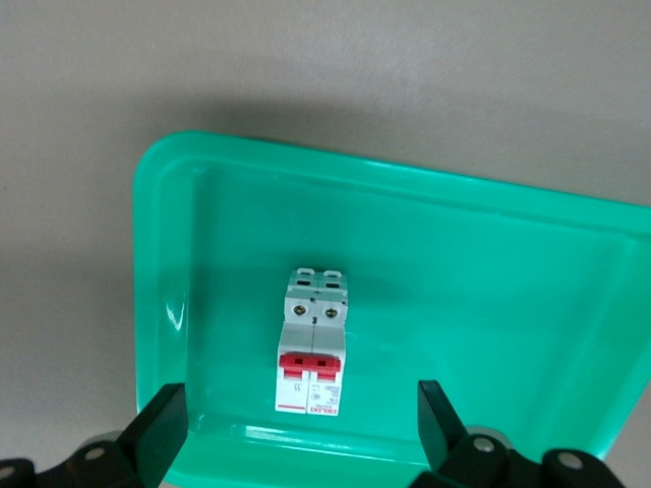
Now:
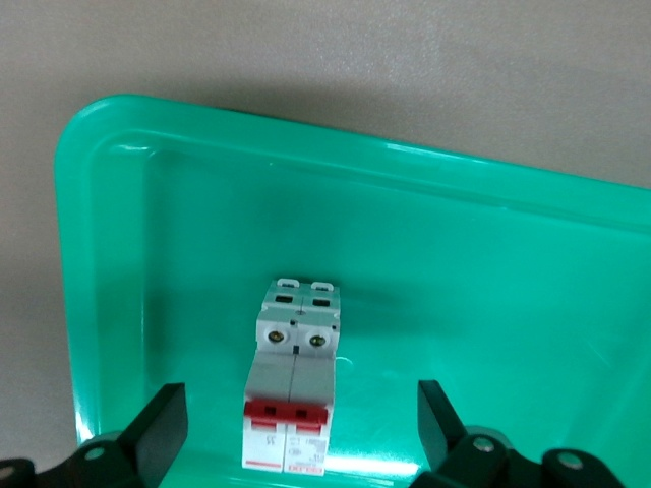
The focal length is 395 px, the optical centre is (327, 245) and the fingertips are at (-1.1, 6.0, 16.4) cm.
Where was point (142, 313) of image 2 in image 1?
[190, 296]
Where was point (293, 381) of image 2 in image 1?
[314, 341]
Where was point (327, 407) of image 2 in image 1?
[340, 358]
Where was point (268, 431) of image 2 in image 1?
[295, 380]
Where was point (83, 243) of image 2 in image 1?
[153, 241]
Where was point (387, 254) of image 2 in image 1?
[384, 247]
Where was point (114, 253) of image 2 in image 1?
[173, 248]
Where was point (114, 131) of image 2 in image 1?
[178, 157]
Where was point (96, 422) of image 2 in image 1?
[152, 382]
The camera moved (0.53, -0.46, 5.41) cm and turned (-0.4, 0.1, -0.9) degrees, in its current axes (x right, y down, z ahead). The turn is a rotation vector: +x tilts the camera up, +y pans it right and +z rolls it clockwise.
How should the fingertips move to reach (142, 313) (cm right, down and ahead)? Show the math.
Same point in image 1: (190, 296)
Lens distortion: small
With the camera's turn undone = (190, 296) rotated by (0.4, -0.1, 0.9) degrees = (189, 291)
Shift in x = 189 − 142 = 47 px
Pixels from centre = 189 − 327 = -138 px
Depth = (focal length × move right − pixels from centre × move ahead) / shift = (395 × 0.53 − (-138) × 5.41) / 47 = (209.35 − (-746.58)) / 47 = 955.93 / 47 = 20.3 cm
Right of the camera = (x − centre x) × depth / focal length = (142 − 327) × 20.3 / 395 = -9.5 cm
Down from the camera = (y − centre y) × depth / focal length = (313 − 245) × 20.3 / 395 = 3.5 cm
Offset = (right, down, depth) − fingertips = (-9.5, 3.5, 20.3) − (-1.1, 6.0, 16.4) = (-8.4, -2.5, 3.9) cm
Would the fingertips close on that exact spot? no
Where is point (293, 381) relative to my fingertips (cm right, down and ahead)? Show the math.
Same point in image 1: (314, 341)
Lens distortion: small
With the camera's turn undone = (314, 341) rotated by (0.4, -0.1, 0.9) degrees = (312, 338)
Shift in y = 338 − 381 = -43 px
Pixels from centre = 338 − 245 = 93 px
Depth = (focal length × move down − pixels from centre × move ahead) / shift = (395 × (-0.46) − 93 × 5.41) / (-43) = (-181.7 − 503.13) / (-43) = -684.83 / (-43) = 15.9 cm
Right of the camera = (x − centre x) × depth / focal length = (293 − 327) × 15.9 / 395 = -1.4 cm
Down from the camera = (y − centre y) × depth / focal length = (381 − 245) × 15.9 / 395 = 5.5 cm
Offset = (right, down, depth) − fingertips = (-1.4, 5.5, 15.9) − (-1.1, 6.0, 16.4) = (-0.3, -0.5, -0.5) cm
Would the fingertips close on that exact spot? yes
